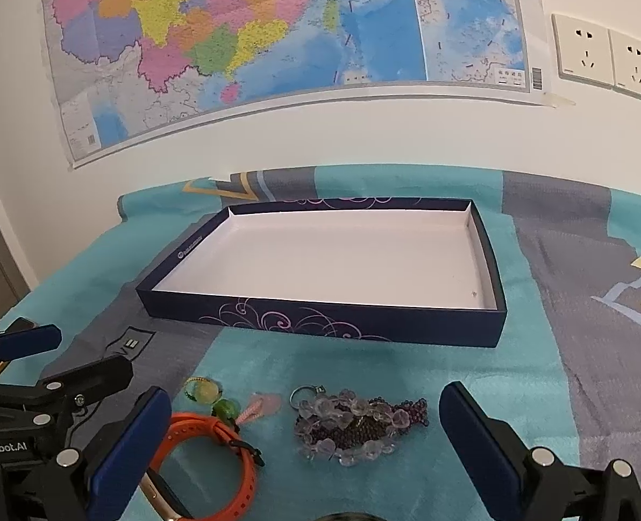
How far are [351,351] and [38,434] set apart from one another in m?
0.185

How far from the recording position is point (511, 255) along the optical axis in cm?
28.0

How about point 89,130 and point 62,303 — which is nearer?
point 62,303

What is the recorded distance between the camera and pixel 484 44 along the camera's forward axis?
303mm

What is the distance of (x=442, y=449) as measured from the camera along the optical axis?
14.0 centimetres

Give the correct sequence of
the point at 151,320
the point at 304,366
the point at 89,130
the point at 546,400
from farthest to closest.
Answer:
the point at 89,130
the point at 151,320
the point at 304,366
the point at 546,400

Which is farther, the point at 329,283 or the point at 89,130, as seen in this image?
the point at 89,130

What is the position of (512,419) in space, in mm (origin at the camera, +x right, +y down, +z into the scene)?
(109, 84, 145)

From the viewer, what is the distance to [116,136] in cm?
54.0

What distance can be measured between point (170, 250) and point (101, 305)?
0.116 meters

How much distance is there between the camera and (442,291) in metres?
0.251

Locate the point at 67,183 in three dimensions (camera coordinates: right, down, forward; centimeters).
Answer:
(-65.5, -22.6, 66.2)

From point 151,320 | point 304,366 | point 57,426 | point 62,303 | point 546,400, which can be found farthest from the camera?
point 62,303

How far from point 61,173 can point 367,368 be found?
0.901 meters

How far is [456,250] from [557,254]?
109 mm

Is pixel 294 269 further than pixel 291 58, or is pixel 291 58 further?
pixel 291 58

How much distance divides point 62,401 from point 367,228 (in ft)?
1.053

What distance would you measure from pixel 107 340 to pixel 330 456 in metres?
0.232

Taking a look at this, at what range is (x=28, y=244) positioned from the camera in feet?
3.060

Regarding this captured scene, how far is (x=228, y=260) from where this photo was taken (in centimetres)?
34.6

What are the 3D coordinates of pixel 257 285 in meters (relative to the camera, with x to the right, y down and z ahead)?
(-0.057, 0.022, 0.296)

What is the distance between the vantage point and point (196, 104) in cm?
46.4

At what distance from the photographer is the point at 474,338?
188 millimetres
